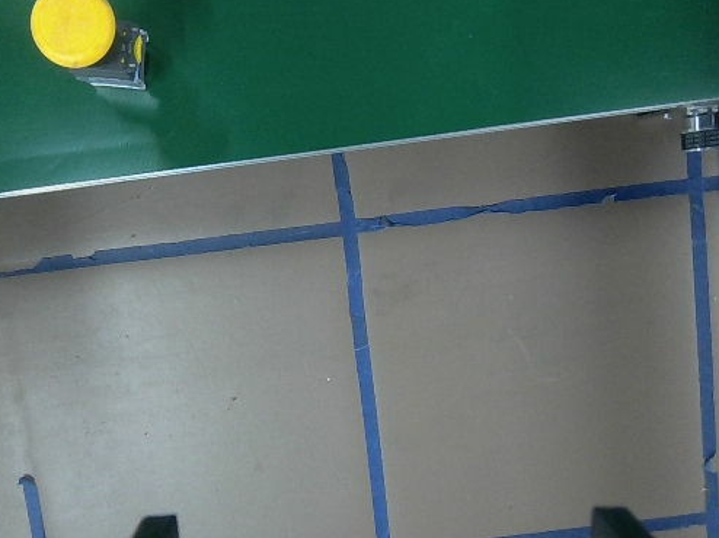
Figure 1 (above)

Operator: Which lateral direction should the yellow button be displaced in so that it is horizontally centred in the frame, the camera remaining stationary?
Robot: right
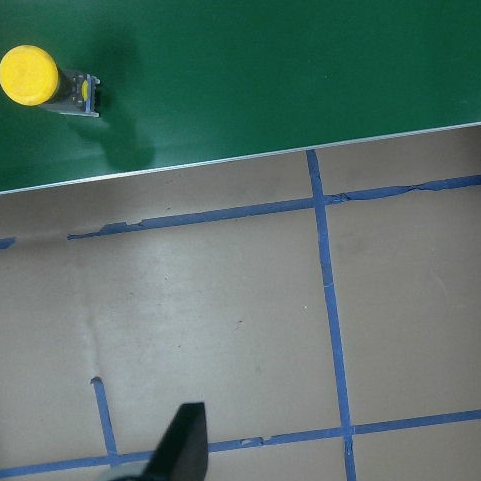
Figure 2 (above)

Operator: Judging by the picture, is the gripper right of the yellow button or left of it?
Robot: right
